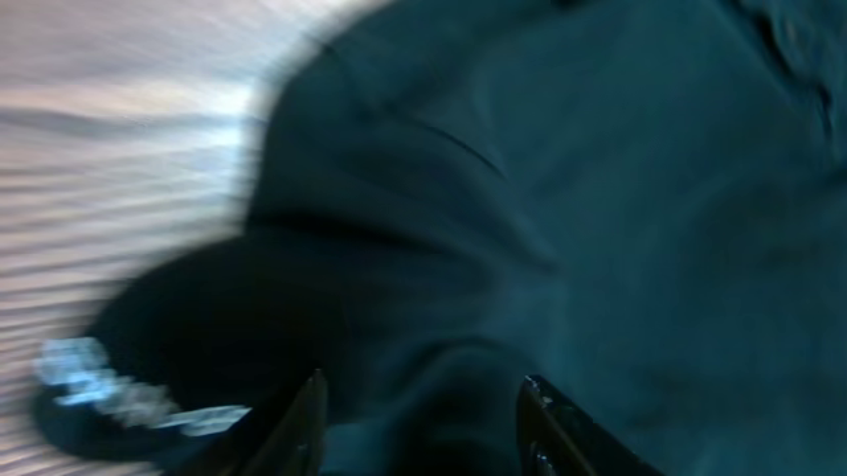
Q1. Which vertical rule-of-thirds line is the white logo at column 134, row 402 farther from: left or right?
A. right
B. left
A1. A

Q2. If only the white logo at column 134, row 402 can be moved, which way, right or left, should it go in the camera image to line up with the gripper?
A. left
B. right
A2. B

